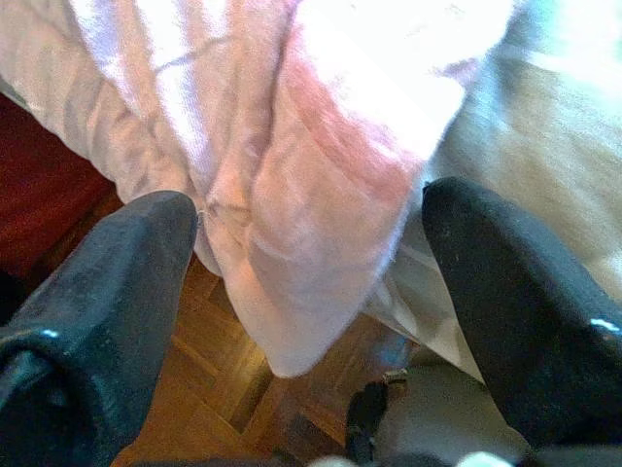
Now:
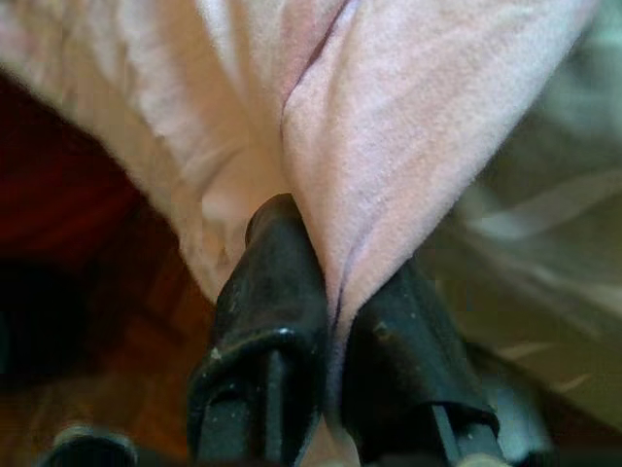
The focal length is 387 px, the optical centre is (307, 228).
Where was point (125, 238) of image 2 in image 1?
[82, 227]
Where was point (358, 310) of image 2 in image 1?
moved
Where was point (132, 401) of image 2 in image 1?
hidden
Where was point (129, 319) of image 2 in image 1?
hidden
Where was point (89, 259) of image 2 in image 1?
[40, 247]
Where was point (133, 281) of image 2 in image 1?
hidden
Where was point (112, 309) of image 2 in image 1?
hidden
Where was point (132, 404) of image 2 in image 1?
hidden
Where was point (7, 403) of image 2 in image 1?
out of view
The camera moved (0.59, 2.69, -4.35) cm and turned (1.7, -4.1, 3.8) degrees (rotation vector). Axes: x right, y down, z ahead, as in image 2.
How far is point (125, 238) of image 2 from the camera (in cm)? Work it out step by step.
In image 1: (82, 227)
Lens distortion: small
Corrected for the turn = (82, 227) rotated by (-1.7, 4.1, -3.8) degrees = (118, 252)
Shift in y = 252 - 238 = 14 px
Pixels from centre = 252 - 228 = 24 px
Depth = (focal length × move down - pixels from centre × move ahead) / shift = (387 × 2.69 - 24 × (-4.35)) / 14 = (1041.03 - (-104.4)) / 14 = 1145.43 / 14 = 81.8 cm
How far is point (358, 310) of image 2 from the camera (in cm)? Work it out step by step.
In image 1: it moved, so can't triangulate
Depth ≈ 5.7 cm
